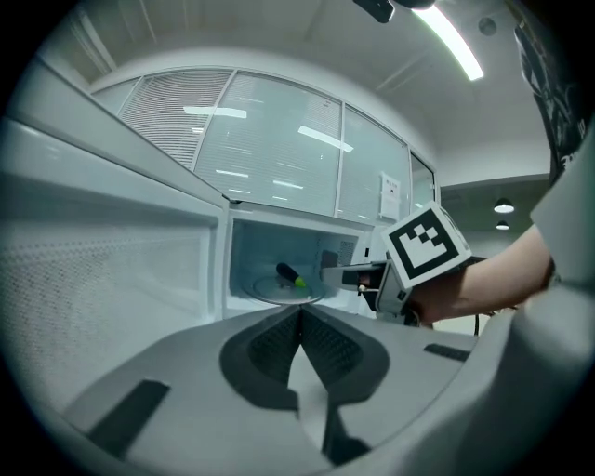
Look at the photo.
Where in the image do you see the food, and how far from the camera (in inches)? (290, 274), 18 inches
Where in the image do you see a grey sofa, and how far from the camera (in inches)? This photo doesn't show any grey sofa.
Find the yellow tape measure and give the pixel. I'd need a view that shows the yellow tape measure, and this one doesn't.
Where along the depth axis is pixel (320, 341), counting from the camera? Measure in inches. 3 inches
